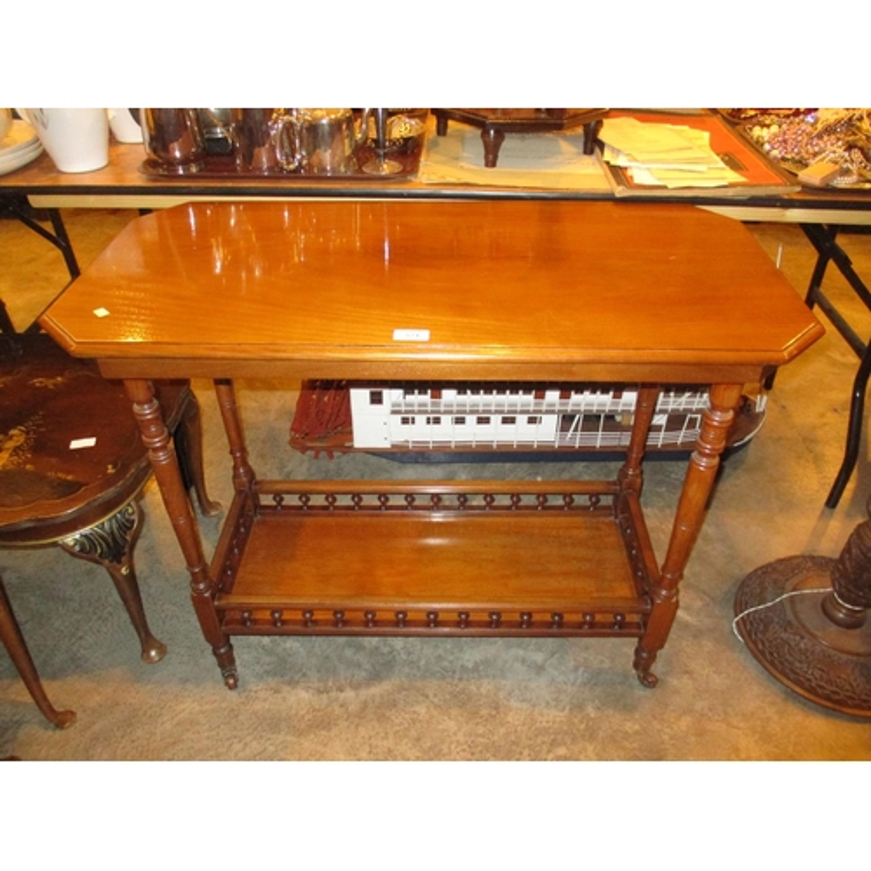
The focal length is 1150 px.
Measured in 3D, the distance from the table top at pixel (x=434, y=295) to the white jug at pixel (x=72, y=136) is 67 centimeters.
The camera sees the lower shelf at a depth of 177 centimeters.
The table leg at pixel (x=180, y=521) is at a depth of 154 centimeters.
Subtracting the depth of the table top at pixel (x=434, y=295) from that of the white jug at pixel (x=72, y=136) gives 30 centimeters.
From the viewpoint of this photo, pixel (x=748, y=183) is 165 centimeters away.
